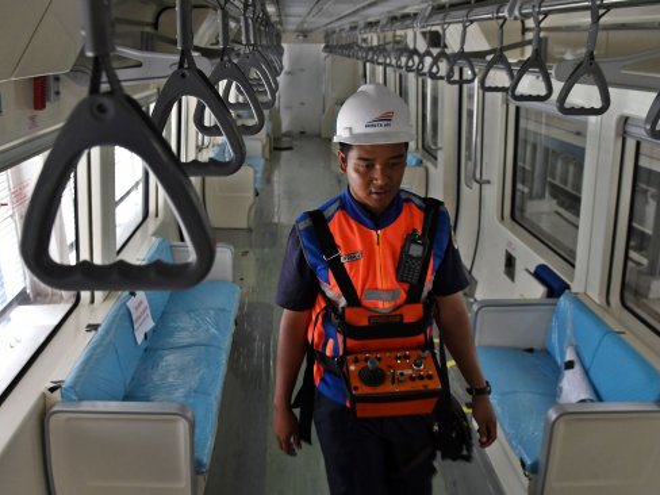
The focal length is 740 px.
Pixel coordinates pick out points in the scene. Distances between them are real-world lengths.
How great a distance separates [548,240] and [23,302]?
382cm

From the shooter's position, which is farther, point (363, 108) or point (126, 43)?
point (126, 43)

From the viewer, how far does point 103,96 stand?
0.90 meters

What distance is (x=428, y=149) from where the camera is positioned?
32.9 ft

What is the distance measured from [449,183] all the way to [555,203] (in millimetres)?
2717

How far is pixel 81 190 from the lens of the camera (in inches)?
186

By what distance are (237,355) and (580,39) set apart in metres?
3.43

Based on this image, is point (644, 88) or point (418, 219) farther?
point (644, 88)

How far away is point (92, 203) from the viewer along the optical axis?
4748 mm

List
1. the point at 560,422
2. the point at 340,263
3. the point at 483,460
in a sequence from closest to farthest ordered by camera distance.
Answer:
the point at 340,263, the point at 560,422, the point at 483,460

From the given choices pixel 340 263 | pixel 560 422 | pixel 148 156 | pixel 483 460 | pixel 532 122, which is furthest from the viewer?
pixel 532 122

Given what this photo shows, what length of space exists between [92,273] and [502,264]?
5751mm

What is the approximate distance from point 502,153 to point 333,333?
4.22m

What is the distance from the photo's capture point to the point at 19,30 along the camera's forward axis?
6.86 feet

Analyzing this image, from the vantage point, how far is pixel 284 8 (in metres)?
6.98

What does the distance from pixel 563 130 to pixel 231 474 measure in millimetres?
3229

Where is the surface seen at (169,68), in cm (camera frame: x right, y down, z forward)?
(-80, -89, 366)

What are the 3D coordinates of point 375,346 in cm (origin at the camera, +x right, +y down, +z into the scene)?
(16, 36, 268)

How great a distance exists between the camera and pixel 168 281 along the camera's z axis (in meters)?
1.02

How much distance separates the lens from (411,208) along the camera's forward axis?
2.74 metres

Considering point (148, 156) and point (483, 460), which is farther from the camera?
point (483, 460)

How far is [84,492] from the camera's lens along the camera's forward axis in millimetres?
3438

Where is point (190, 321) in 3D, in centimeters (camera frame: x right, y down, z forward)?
(-100, 53, 527)
